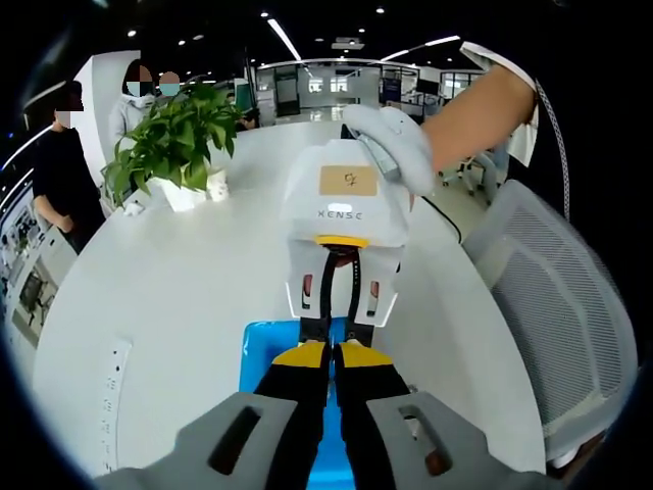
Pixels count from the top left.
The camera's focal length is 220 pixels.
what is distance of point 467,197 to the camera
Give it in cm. approximately 194.0 cm
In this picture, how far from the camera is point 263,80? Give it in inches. approximately 154.8 in
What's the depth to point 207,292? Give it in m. approximately 0.289 m
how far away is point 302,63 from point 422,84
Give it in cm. approximately 279.5 cm
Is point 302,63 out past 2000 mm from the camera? yes
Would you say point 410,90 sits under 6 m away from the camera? yes
